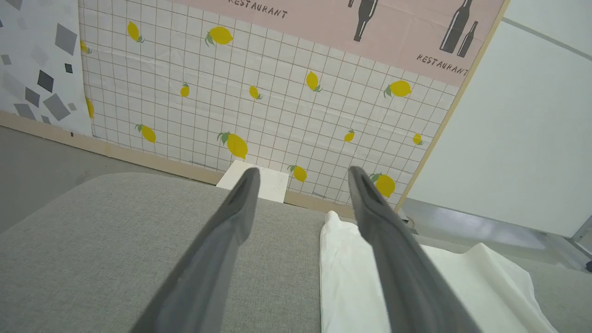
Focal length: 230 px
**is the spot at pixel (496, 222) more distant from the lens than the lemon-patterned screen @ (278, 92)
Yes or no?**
Yes

